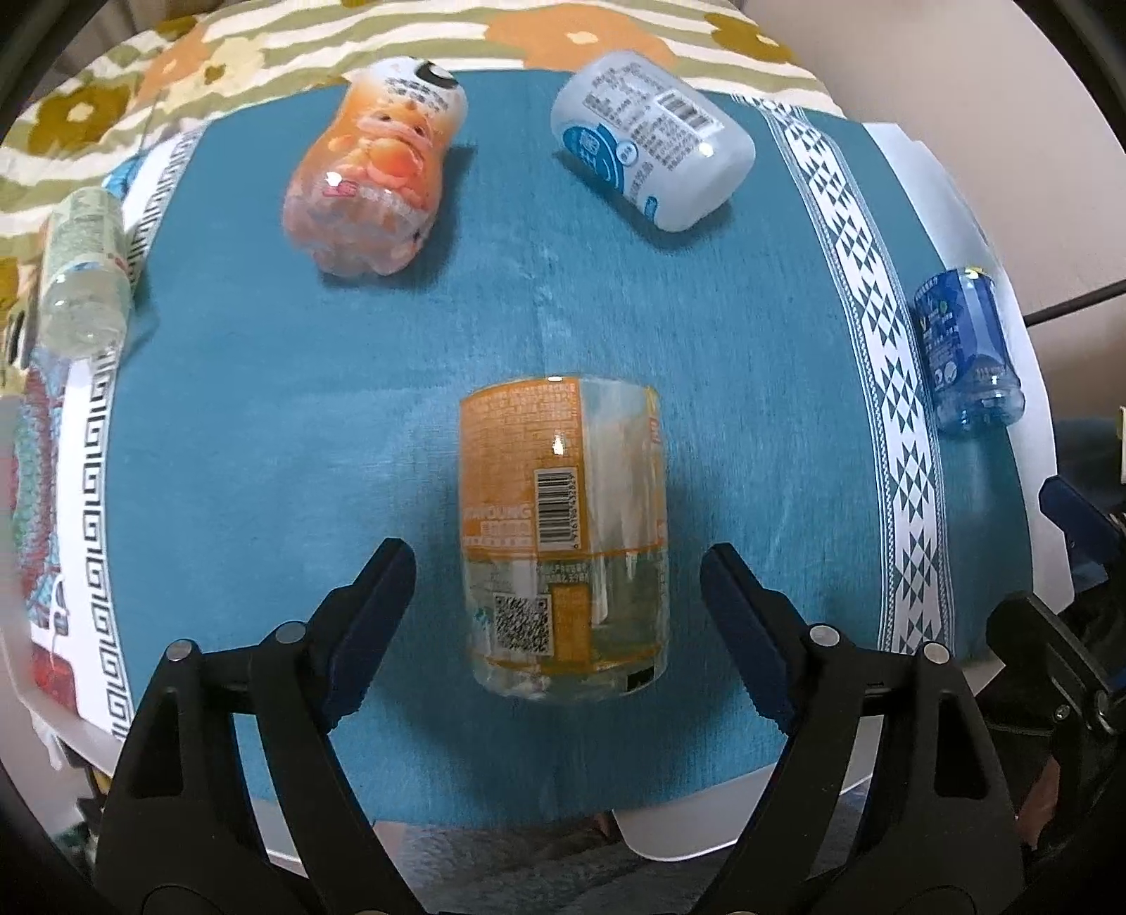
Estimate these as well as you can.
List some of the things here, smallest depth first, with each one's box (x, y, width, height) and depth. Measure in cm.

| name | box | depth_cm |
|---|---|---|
| clear bottle | [460, 377, 209, 325] | 9.6 |
| orange plastic bottle | [282, 57, 185, 220] | 11.5 |
| white plastic bottle | [551, 51, 204, 181] | 13.5 |
| blue tablecloth | [106, 72, 926, 754] | 14.6 |

